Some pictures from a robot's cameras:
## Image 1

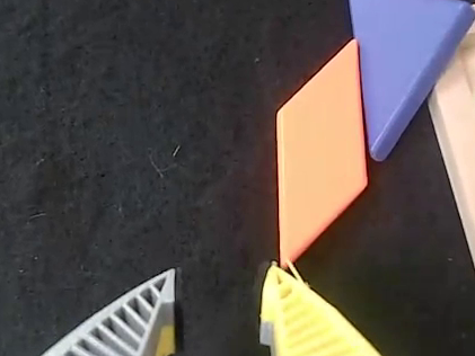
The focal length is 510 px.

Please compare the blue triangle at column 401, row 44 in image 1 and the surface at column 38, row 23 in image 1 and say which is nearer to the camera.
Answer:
the blue triangle at column 401, row 44 in image 1
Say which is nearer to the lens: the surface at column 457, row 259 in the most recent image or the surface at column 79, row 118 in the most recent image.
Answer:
the surface at column 457, row 259 in the most recent image
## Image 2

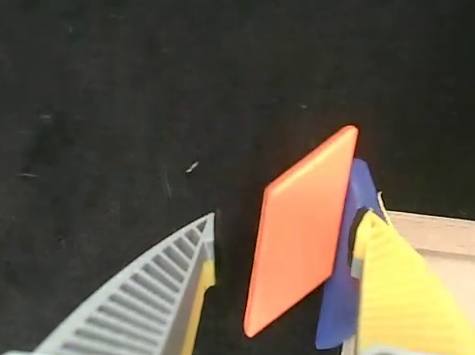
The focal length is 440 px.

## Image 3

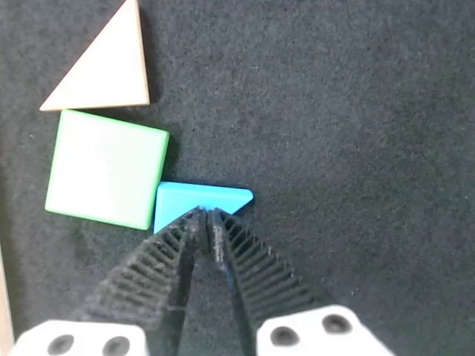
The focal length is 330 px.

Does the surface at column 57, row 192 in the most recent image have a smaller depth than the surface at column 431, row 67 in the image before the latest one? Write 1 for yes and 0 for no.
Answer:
1
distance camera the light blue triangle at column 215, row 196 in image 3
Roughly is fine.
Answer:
roughly 13 cm
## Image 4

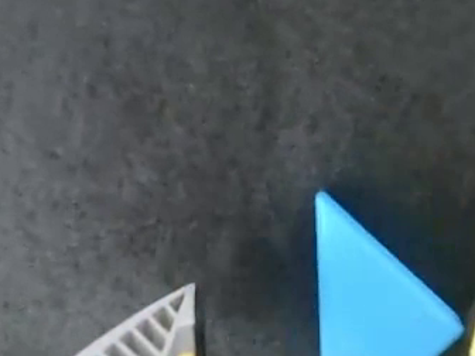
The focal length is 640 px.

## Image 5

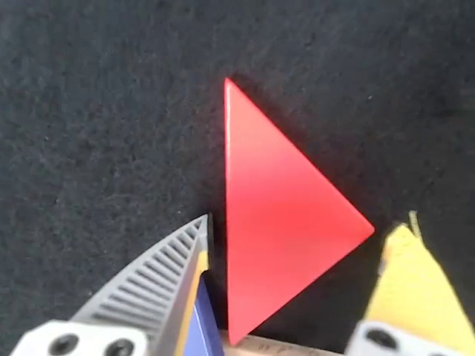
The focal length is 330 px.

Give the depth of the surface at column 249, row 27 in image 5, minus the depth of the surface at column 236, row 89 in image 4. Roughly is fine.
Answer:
-3 cm
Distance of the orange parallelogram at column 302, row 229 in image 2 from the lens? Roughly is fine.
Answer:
roughly 14 cm
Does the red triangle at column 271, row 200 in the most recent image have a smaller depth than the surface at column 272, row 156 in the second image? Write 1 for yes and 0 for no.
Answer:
1
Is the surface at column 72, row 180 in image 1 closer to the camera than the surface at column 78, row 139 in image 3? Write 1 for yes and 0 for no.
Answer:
0
